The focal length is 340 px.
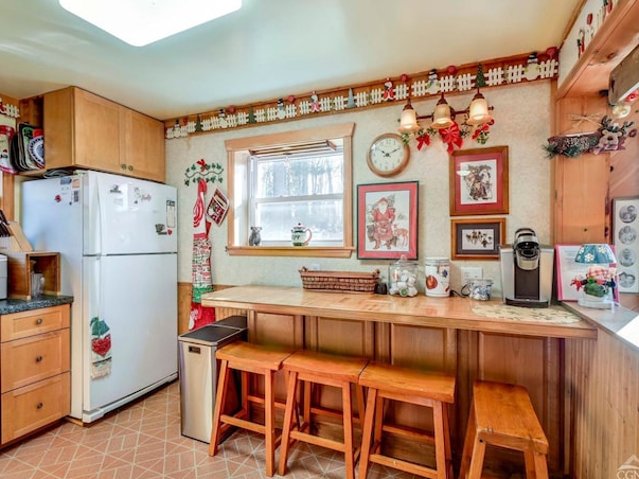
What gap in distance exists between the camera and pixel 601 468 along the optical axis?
1387 millimetres

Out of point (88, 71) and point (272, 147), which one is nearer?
point (88, 71)

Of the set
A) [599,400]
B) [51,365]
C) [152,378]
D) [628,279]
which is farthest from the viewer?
[152,378]

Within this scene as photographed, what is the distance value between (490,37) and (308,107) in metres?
1.25

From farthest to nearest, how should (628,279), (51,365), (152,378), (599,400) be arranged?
(152,378) → (51,365) → (628,279) → (599,400)

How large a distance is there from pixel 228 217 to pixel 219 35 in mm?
1466

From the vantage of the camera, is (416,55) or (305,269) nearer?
(416,55)

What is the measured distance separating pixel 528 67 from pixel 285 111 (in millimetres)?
1646

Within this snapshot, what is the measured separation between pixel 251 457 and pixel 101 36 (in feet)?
8.26

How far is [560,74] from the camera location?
1.96 metres

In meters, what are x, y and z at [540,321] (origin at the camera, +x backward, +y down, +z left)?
(-1.56, 0.38, -1.02)

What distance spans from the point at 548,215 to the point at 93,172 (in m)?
3.02

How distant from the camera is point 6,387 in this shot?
2.05 metres

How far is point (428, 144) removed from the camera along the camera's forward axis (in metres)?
2.29

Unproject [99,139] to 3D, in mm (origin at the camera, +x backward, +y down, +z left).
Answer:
(-2537, -755, 1664)

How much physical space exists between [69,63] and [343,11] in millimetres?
1715

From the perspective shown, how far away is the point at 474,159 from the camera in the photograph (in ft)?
7.19

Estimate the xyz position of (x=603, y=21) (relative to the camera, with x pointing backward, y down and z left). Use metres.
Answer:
(-1.33, -0.85, -1.10)

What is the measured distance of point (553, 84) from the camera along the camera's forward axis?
2025mm

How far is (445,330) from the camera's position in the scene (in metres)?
1.88

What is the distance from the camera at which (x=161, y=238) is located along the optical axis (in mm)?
2916

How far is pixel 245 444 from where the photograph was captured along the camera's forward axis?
2.15m
